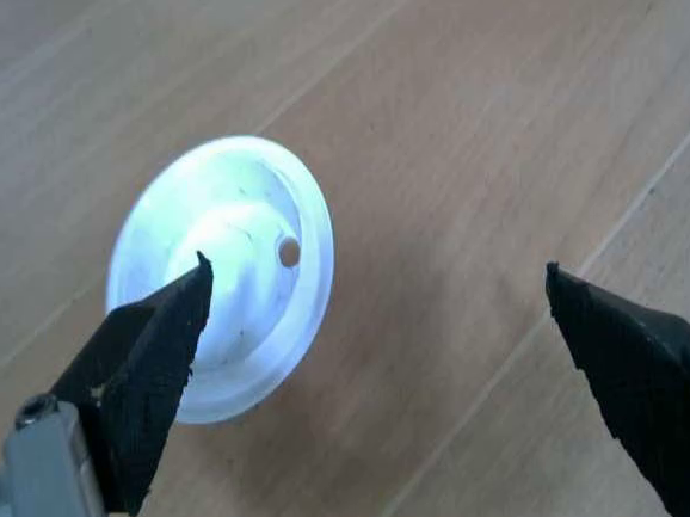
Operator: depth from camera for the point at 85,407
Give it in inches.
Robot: 2.6 inches or so.
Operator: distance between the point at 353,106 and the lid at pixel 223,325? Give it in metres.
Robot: About 0.107 metres, straight-line.
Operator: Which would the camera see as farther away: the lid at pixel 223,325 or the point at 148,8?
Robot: Probably the point at 148,8.
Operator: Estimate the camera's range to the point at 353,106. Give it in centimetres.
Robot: 20.3 centimetres from the camera.
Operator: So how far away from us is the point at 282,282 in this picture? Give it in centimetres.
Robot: Maybe 16.2 centimetres.
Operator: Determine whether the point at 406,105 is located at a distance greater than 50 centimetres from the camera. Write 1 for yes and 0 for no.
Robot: 0
